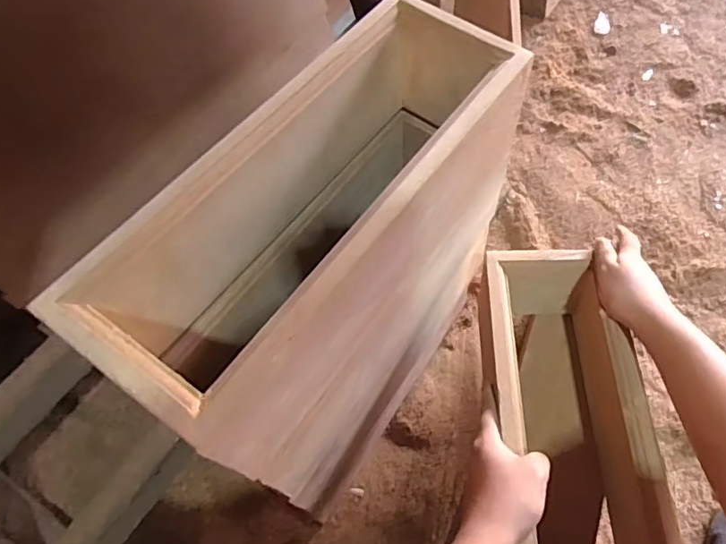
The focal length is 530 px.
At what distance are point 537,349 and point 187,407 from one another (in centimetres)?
48.8

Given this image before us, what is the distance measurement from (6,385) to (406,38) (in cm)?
57.9

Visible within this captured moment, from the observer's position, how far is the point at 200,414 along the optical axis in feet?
1.019

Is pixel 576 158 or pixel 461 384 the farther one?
pixel 576 158

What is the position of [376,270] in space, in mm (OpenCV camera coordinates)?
(12, -1, 388)

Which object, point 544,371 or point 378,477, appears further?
point 378,477

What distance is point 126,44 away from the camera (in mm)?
793

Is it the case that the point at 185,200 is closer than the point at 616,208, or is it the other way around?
the point at 185,200

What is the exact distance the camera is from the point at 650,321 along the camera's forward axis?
479 mm

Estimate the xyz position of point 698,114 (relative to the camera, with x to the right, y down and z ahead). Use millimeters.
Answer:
(704, -328, 1024)

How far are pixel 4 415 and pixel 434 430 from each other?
52.1 centimetres

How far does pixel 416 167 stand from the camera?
39.1 centimetres

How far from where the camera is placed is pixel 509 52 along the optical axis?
435 millimetres

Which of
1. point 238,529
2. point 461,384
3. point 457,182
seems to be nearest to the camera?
point 457,182

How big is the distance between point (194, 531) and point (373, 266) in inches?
21.31

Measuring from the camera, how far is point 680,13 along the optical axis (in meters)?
1.179

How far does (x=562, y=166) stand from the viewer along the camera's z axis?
98.2cm

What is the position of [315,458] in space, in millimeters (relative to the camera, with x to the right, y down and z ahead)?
(-42, 178, 513)

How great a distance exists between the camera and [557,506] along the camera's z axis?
57.5cm

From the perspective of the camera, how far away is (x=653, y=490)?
45.2cm

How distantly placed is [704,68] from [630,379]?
0.941 metres

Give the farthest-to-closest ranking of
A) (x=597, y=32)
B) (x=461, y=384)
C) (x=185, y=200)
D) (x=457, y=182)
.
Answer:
(x=597, y=32) > (x=461, y=384) > (x=457, y=182) > (x=185, y=200)

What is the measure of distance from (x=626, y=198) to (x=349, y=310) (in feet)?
2.491
